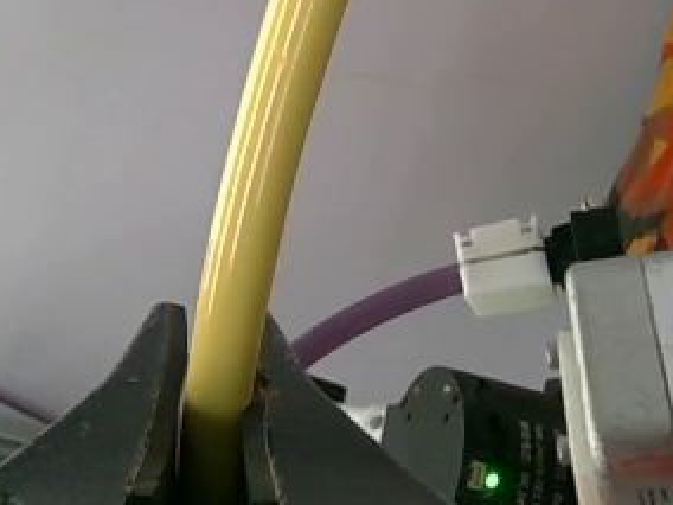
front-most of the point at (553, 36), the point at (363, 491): the point at (363, 491)
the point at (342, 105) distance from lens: 31.4 in
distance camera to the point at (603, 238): 7.5 in
